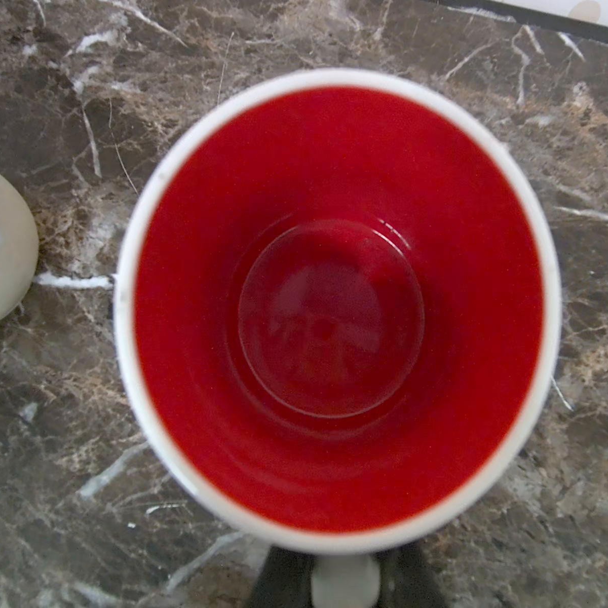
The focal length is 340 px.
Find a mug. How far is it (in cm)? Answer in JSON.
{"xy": [338, 347], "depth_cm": 12.3}
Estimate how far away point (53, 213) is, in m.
0.18
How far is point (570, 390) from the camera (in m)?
0.15
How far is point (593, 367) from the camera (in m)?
0.15
